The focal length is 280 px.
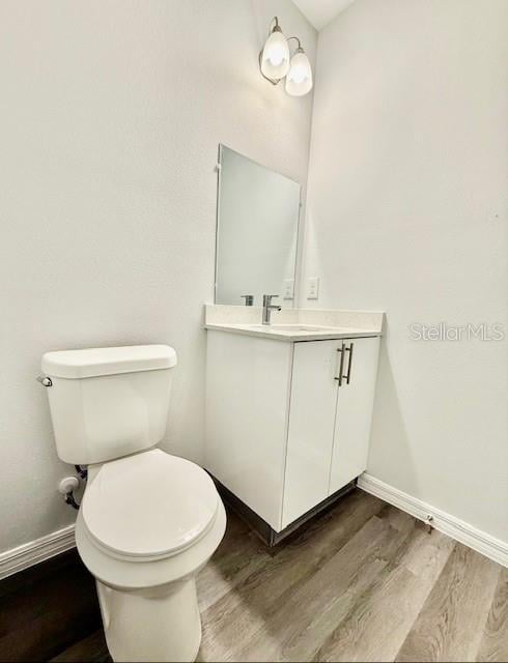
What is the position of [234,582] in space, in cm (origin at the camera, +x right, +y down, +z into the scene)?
(-7, 86, 95)

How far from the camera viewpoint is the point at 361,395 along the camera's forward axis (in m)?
1.33

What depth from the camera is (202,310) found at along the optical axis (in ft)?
4.43

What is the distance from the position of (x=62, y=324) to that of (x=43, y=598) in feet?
2.87

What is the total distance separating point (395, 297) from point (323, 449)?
787 mm

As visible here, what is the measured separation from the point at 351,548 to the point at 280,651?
47cm

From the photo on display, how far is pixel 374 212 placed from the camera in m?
1.42

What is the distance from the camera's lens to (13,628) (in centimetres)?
80

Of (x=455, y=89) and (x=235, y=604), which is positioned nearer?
(x=235, y=604)

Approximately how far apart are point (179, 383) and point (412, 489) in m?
1.21

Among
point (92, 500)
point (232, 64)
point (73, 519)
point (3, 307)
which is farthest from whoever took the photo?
point (232, 64)

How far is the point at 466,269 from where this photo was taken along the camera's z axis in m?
1.15

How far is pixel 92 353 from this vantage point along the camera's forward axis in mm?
950

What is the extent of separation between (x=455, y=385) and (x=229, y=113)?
1603 mm

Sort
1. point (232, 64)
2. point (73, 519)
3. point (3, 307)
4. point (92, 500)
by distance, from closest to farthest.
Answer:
1. point (92, 500)
2. point (3, 307)
3. point (73, 519)
4. point (232, 64)

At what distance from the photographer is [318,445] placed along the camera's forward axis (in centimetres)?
115

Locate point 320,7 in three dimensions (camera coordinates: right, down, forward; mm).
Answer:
(363, -1758, 1516)

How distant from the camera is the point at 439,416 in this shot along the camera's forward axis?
1237 millimetres

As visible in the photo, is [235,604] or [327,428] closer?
[235,604]

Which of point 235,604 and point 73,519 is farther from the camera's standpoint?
point 73,519

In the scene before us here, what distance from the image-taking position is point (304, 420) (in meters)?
1.06

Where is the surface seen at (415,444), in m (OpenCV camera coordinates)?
(0.76, 0.53, 1.31)

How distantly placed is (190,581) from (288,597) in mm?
376
